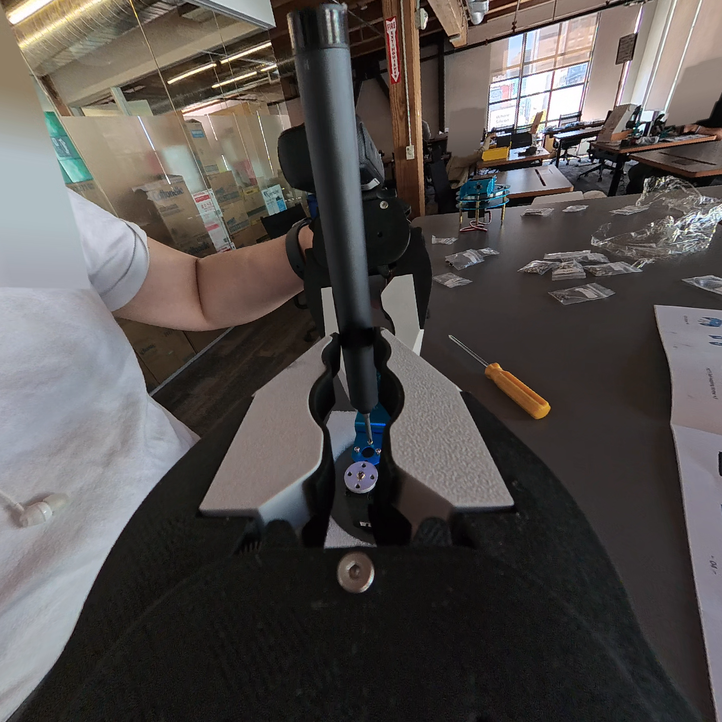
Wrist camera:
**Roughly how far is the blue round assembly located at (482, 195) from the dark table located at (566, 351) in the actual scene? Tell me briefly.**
About 50.8 centimetres.

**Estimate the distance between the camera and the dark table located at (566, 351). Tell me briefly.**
Depth: 31.9 centimetres.

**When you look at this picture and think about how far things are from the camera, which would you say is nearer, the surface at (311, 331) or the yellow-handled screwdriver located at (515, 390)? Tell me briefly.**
The yellow-handled screwdriver located at (515, 390) is the nearer one.

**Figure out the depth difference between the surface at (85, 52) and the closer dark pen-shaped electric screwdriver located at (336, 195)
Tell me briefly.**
Around 304.6 centimetres deeper.

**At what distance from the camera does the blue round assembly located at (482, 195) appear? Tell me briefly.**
It's 67.5 centimetres away.

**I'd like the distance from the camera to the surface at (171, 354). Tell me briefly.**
Roughly 240.8 centimetres from the viewpoint.

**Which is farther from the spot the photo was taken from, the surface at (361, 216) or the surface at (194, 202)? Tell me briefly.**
That's the surface at (194, 202).

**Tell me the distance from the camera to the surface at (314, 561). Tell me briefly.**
Approximately 5.1 centimetres.

